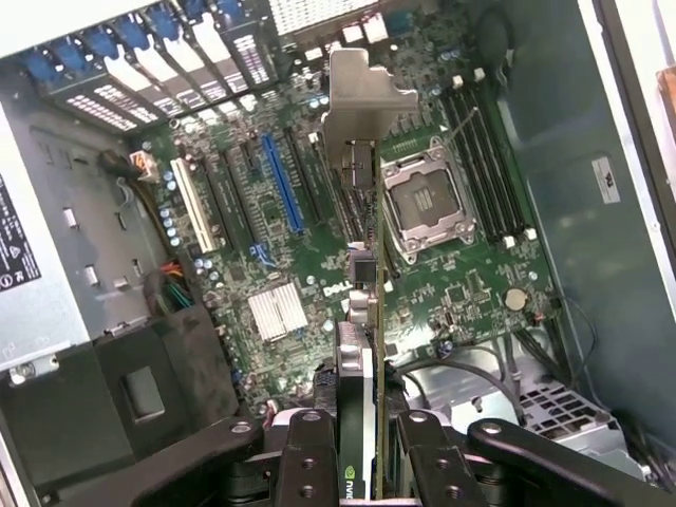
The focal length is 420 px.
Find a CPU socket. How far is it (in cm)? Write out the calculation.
Location: (428, 213)
Opposite edges: (409, 157), (440, 243)
Size in pixels = √((440 - 409)² + (243 - 157)²) = 91 px
Actual size ≈ 8.3 cm
Depth = focal length × actual size / size in pixels = 420 × 8.3 / 91 = 38.3 cm
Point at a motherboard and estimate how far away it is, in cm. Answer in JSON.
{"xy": [261, 219], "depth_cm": 37.9}
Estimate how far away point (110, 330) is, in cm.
25.8
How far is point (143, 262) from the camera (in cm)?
33.3
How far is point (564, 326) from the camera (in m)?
0.387
